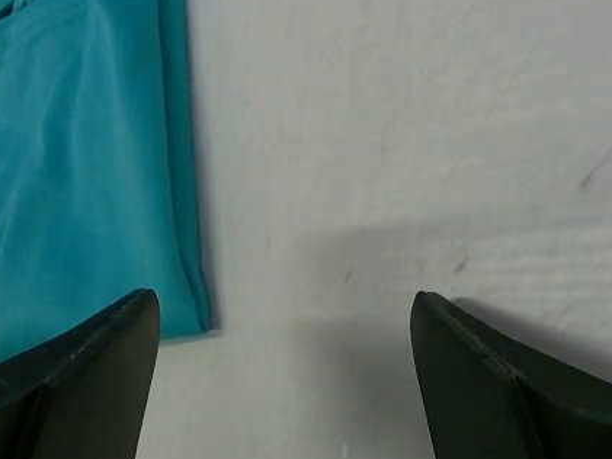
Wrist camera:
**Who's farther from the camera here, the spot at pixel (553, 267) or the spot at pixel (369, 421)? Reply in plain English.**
It would be the spot at pixel (369, 421).

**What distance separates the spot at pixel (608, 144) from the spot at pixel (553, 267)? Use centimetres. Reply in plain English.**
Approximately 3.1 centimetres.

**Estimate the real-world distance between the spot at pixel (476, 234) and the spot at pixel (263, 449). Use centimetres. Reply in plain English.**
Around 9.9 centimetres.

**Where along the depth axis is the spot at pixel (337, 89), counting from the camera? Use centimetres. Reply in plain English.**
Estimated at 18.7 centimetres.

